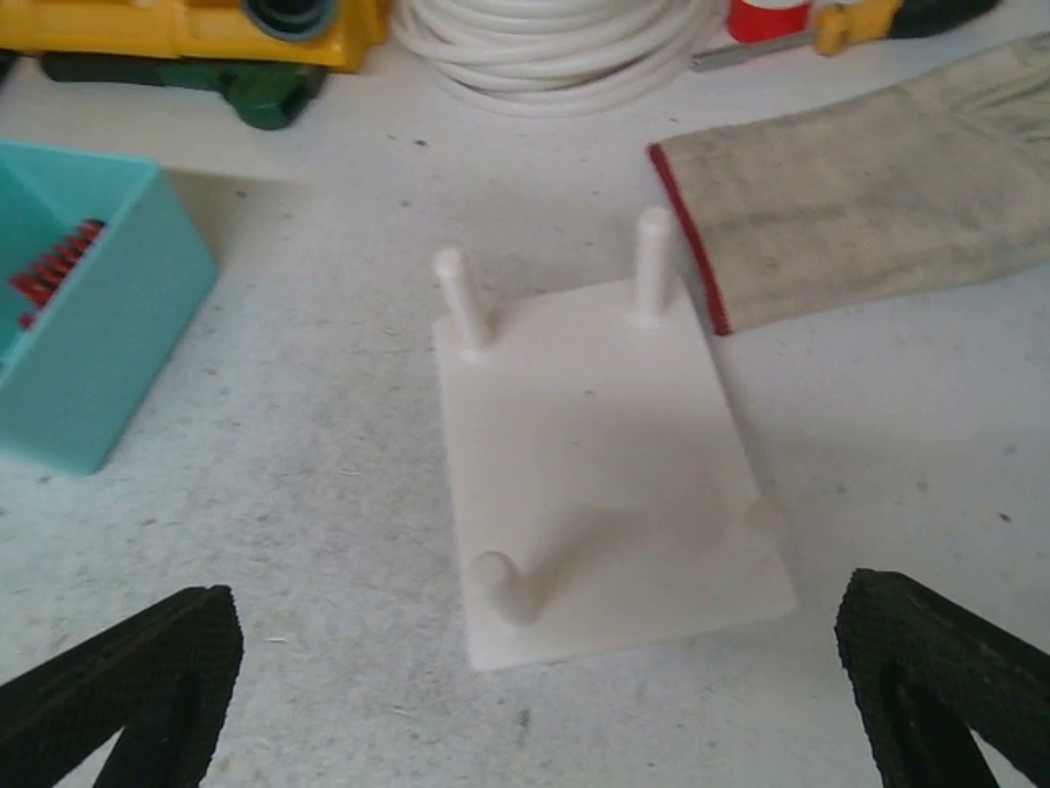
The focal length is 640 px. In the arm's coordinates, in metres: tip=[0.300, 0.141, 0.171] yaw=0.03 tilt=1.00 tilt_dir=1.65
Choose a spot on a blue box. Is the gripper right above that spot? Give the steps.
Blue box: at (77, 373)
Going straight down, the gripper lands at: (568, 703)
Error right in the picture ≈ -0.218 m
Error up in the picture ≈ 0.134 m
Picture right, in the arm's axes = (cos(yaw), sin(yaw)) = (cos(0.03), sin(0.03)) = (1.000, 0.030)
Picture up, in the arm's axes = (-sin(yaw), cos(yaw)) = (-0.030, 1.000)
Move = error right · picture right + error up · picture up = -0.218 · (1.000, 0.030) + 0.134 · (-0.030, 1.000) = (-0.222, 0.127) m
Target = tip + move = (0.300, 0.141) + (-0.222, 0.127) = (0.078, 0.268) m
Distance to move = √((-0.222)² + 0.127²) = 0.256 m
Lined up (within 0.02 m)? 0.256 ≥ 0.02, so no
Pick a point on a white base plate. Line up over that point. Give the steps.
White base plate: at (599, 467)
Going straight down, the gripper lands at: (568, 703)
Error right in the picture ≈ 0.016 m
Error up in the picture ≈ 0.086 m
Picture right, in the arm's axes = (cos(yaw), sin(yaw)) = (cos(0.03), sin(0.03)) = (1.000, 0.030)
Picture up, in the arm's axes = (-sin(yaw), cos(yaw)) = (-0.030, 1.000)
Move = error right · picture right + error up · picture up = 0.016 · (1.000, 0.030) + 0.086 · (-0.030, 1.000) = (0.013, 0.086) m
Target = tip + move = (0.300, 0.141) + (0.013, 0.086) = (0.313, 0.227) m
Distance to move = √(0.013² + 0.086²) = 0.087 m
Already lined up (within 0.02 m)? 0.087 ≥ 0.02, so no
